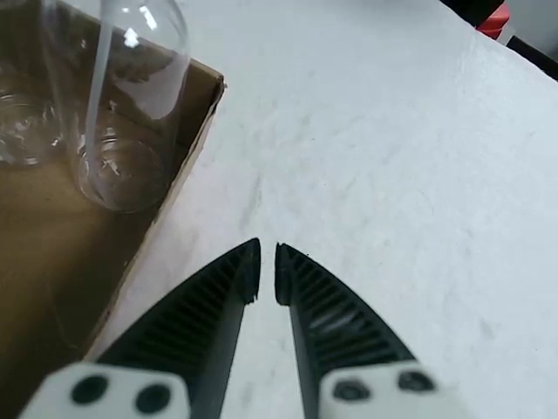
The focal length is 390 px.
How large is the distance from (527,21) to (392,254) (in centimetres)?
129.6

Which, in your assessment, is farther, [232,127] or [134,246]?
[232,127]

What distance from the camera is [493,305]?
0.24 meters

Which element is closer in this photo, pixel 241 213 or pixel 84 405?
pixel 84 405

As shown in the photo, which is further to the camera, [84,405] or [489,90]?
[489,90]

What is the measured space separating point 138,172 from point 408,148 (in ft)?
0.60

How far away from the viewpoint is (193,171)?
20.8 centimetres

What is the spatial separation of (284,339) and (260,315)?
16mm

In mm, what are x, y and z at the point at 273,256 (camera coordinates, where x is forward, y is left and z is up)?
(201, 8, -24)

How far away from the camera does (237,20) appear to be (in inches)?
11.07

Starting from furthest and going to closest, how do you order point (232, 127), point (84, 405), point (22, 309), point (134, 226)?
point (232, 127) → point (134, 226) → point (22, 309) → point (84, 405)

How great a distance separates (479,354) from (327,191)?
0.12 metres

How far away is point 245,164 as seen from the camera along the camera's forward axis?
0.22 m

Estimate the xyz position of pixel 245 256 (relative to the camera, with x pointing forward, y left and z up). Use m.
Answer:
(0.128, 0.014, -0.015)

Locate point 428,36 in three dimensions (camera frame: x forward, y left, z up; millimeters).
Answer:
(371, -131, 163)

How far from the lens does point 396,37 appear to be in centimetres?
35.0

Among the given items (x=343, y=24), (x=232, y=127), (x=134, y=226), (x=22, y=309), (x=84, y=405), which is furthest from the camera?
(x=343, y=24)

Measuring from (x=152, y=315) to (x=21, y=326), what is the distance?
0.09 meters

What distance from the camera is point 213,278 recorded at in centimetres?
11.5

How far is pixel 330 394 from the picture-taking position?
72 mm

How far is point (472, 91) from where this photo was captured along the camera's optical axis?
350 millimetres

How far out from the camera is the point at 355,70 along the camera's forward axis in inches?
11.94
